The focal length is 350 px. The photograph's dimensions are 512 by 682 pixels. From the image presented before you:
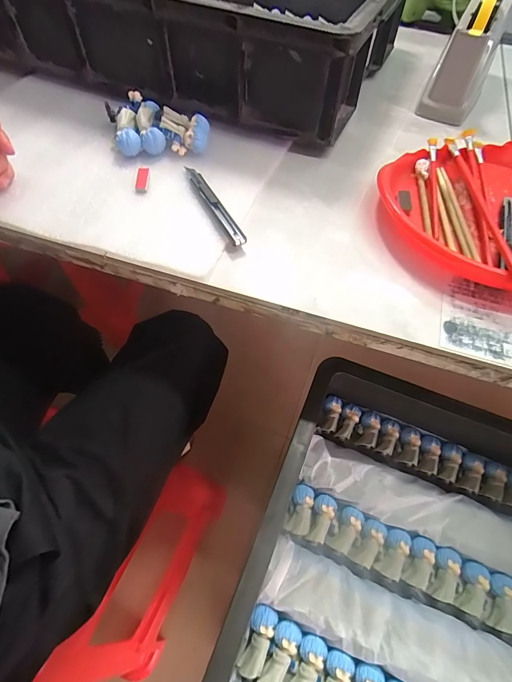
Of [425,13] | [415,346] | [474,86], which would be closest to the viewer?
[415,346]

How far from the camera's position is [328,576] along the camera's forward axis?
380 mm

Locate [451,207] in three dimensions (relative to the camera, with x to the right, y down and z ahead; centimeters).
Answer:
(21.1, -14.4, 36.3)

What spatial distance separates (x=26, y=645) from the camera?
1.087ft

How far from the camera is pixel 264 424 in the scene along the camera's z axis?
0.81 meters

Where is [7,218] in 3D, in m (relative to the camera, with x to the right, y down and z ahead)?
(-0.243, -0.121, 0.354)

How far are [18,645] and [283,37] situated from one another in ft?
2.04

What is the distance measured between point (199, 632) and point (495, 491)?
0.74 metres

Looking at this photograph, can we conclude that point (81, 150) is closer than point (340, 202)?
No

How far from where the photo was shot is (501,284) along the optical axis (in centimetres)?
30.6

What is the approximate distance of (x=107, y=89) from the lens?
0.49m

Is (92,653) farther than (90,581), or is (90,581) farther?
(92,653)

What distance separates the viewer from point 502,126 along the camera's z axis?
0.49 m

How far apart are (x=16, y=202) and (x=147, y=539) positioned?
2.716 ft

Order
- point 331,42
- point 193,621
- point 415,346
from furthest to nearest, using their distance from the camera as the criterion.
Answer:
point 193,621
point 331,42
point 415,346

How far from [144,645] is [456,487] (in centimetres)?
65.8

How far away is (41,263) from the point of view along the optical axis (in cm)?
89.6

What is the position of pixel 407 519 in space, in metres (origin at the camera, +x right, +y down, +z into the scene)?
(0.177, 0.206, 0.401)

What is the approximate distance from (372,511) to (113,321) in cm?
90.4

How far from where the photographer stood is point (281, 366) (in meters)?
0.79

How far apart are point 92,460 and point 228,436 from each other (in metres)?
0.45

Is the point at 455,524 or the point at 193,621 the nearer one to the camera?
the point at 455,524

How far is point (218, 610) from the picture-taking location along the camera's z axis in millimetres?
811
